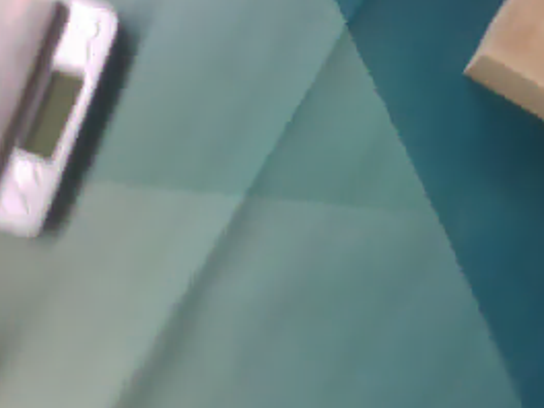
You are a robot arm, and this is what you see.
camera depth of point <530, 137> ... 40.8 cm
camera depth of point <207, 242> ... 41.8 cm
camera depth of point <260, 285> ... 41.6 cm
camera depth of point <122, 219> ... 42.0 cm
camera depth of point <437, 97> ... 41.1 cm
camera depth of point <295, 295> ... 41.5 cm
